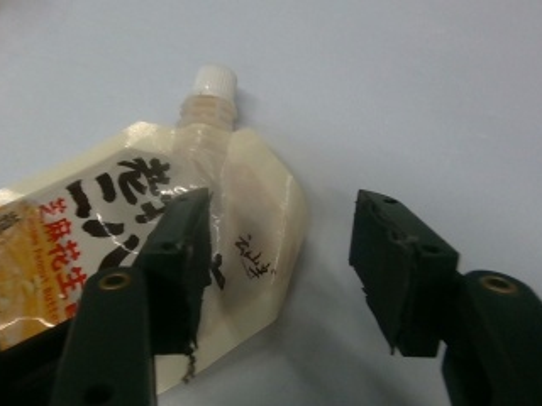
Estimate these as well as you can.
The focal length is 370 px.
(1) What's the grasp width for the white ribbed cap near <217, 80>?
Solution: Approx. 1.5 centimetres.
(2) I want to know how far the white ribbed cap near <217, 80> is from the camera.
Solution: Approx. 13.9 centimetres.
